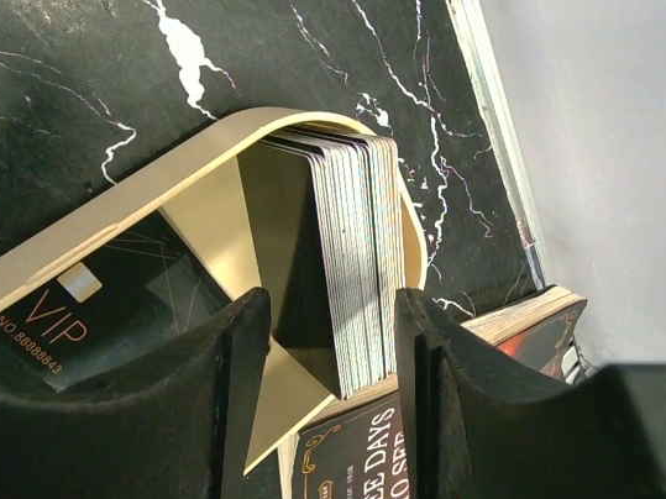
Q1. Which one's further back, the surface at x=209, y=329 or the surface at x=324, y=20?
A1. surface at x=324, y=20

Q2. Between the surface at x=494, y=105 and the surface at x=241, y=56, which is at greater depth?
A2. surface at x=494, y=105

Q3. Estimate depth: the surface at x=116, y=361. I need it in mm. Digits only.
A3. 171

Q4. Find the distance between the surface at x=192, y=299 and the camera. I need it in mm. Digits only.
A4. 180

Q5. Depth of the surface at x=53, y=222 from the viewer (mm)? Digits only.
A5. 159

